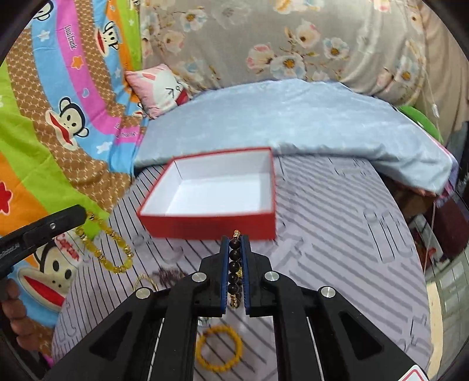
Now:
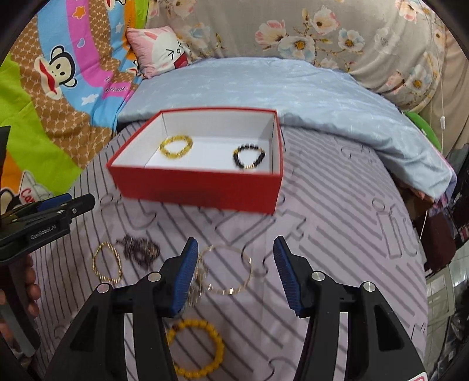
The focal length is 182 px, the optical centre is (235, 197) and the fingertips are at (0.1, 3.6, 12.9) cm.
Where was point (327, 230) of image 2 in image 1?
[321, 246]
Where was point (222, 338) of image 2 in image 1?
[241, 338]
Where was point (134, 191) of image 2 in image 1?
[162, 232]
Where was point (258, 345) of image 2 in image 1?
[269, 342]
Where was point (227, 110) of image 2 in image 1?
[230, 153]
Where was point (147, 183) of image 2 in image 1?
[172, 227]
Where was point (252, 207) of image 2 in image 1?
[257, 237]
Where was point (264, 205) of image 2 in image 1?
[266, 233]
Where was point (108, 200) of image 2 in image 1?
[140, 240]
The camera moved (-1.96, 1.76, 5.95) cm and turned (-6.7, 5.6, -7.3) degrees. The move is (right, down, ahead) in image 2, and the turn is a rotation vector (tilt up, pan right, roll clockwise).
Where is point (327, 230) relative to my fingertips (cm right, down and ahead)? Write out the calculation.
Same point in image 1: (321, 246)
Lens distortion: noticeable, but triangulation still works here
With the camera's turn undone = (321, 246) rotated by (6.7, -5.6, 7.3) degrees = (293, 231)
Shift in x = 293 − 327 = -34 px
Pixels from centre = 293 − 235 = 58 px
Depth = (focal length × move right − pixels from centre × move ahead) ÷ shift = (182 × (-1.96) − 58 × 5.95) ÷ (-34) = (-356.72 − 345.1) ÷ (-34) = -701.82 ÷ (-34) = 20.6 cm
Right of the camera ≈ 11.7 cm
Down from the camera ≈ 4.2 cm
From the fingertips = (right, down, depth) − fingertips = (11.7, 4.2, 20.6) − (0.1, 3.6, 12.9) = (11.6, 0.6, 7.7) cm
Between the fingers? no
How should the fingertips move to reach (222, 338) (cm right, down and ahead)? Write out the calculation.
Same point in image 1: (241, 338)
Lens distortion: too large to triangulate
Depth by eye ≈ 13.4 cm
Right of the camera ≈ -1.2 cm
Down from the camera ≈ 13.4 cm
From the fingertips = (right, down, depth) − fingertips = (-1.2, 13.4, 13.4) − (0.1, 3.6, 12.9) = (-1.3, 9.8, 0.5) cm
Between the fingers? no
